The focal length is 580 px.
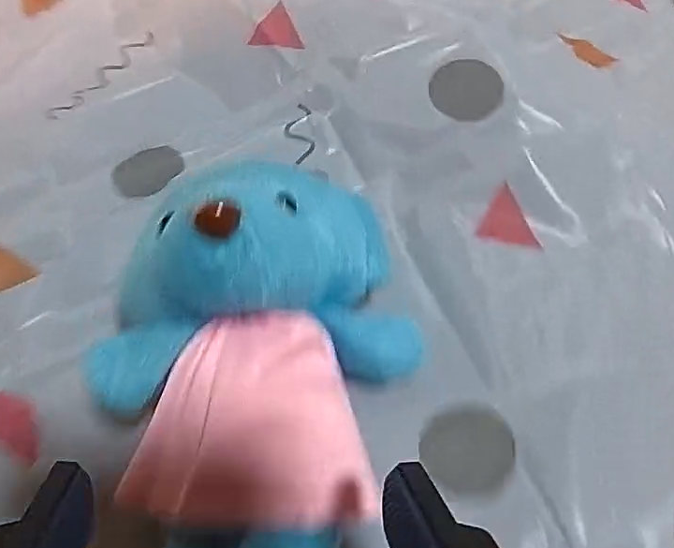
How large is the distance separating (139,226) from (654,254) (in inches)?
8.00

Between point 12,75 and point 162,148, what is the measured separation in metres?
0.109

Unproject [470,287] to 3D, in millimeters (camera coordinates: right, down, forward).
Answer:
(47, 4, 197)

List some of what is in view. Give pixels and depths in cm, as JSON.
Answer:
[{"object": "pink dress", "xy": [249, 356], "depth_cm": 14.0}]

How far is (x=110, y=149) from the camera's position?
0.235 m

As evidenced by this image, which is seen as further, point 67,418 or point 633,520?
point 67,418

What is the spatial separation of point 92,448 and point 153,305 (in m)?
0.063

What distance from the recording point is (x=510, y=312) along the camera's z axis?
192 millimetres

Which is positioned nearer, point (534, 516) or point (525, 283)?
point (534, 516)

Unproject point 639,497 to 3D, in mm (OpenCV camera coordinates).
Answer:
(100, 67, 156)

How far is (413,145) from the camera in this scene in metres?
0.222

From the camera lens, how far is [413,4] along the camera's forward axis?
0.252 meters

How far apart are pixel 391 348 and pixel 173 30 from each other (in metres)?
0.193

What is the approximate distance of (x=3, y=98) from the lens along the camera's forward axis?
250 mm

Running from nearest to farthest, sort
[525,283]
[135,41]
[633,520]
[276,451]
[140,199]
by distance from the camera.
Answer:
[276,451]
[633,520]
[525,283]
[140,199]
[135,41]

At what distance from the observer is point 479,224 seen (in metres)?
0.208

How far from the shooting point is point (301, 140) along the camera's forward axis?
0.757 feet

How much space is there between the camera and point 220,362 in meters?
0.139
